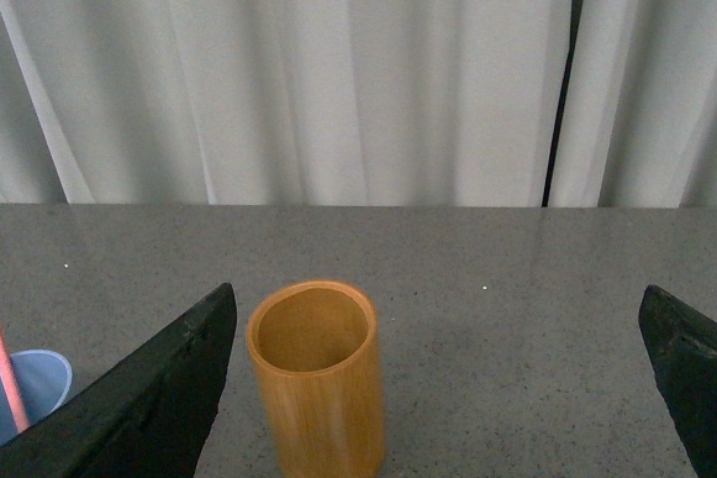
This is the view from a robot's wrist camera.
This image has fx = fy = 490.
In the wrist camera image, what side-to-side and up-down translation aligns the tool tip with the blue cup at (43, 372), in cm? Leave out the unit. Count right and up as positive.
Answer:
-22.6, -18.5
Find the depth of the blue cup at (43, 372). (Unit: cm) Leave out the unit.
Answer:
30.7
